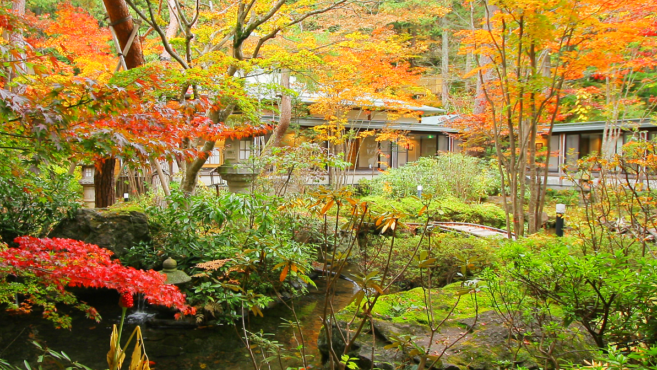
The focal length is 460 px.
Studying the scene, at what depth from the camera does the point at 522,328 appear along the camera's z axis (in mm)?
3471

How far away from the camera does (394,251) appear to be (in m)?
7.72

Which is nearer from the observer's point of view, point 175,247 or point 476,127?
point 175,247

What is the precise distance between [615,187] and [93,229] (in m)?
7.56

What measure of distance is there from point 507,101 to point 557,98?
2.39 feet

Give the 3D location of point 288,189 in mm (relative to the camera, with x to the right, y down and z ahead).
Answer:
(-921, 83, 10080)

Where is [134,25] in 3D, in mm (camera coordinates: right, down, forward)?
(-3457, -2840, 7681)

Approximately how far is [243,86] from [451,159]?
27.5 ft

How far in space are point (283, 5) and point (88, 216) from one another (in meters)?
4.77

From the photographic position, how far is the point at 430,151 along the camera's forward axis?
73.9 feet

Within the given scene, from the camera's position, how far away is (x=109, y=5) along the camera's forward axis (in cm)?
731

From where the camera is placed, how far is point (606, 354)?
7.63ft

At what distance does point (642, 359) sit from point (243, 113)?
24.2 feet

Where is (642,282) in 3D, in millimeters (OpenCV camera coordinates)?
(1603, 495, 2533)

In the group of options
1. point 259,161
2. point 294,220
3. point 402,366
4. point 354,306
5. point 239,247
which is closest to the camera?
point 402,366

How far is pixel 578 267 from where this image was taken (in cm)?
272

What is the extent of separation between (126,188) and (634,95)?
16.0 metres

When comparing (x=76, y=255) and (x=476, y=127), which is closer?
(x=76, y=255)

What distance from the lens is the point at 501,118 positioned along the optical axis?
7.46 m

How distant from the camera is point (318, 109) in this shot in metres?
15.1

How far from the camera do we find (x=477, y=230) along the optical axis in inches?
367

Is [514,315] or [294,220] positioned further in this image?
[294,220]

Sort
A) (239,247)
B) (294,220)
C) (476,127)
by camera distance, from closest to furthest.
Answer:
(239,247) < (294,220) < (476,127)
